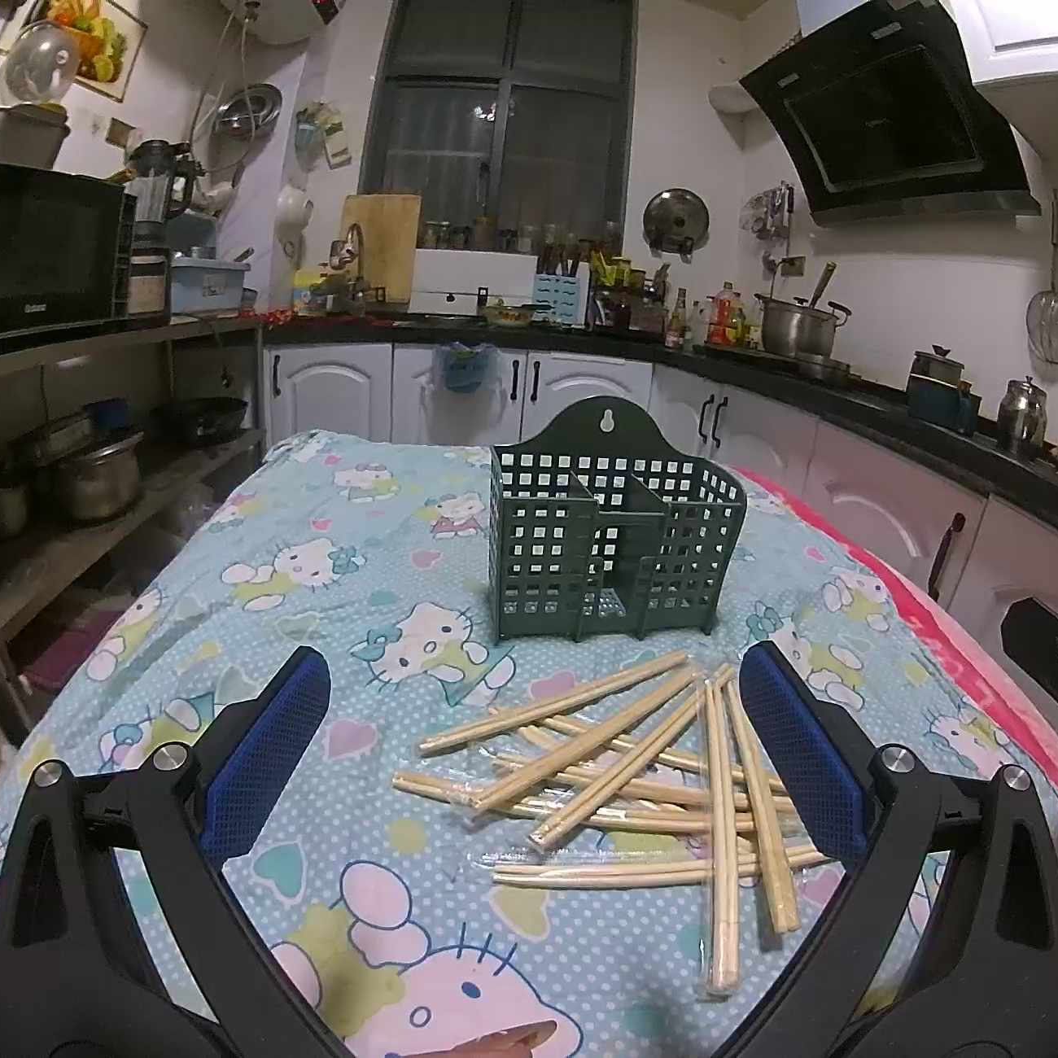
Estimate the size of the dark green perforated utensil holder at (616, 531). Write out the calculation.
Physical size ≈ 17.6 cm
Edge pixels: (616, 397), (618, 632)
Apparent size = √((618 - 616)² + (632 - 397)²) = 235 px
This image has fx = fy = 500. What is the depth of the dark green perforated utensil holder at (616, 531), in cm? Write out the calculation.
Depth = focal length · physical size / apparent size = 500 · 17.6 / 235 = 37.4 cm
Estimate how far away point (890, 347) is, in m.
1.11
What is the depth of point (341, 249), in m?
1.45
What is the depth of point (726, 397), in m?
1.12
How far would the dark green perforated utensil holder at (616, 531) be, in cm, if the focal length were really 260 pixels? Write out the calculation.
Depth = focal length · physical size / apparent size = 260 · 17.6 / 235 = 19.5 cm
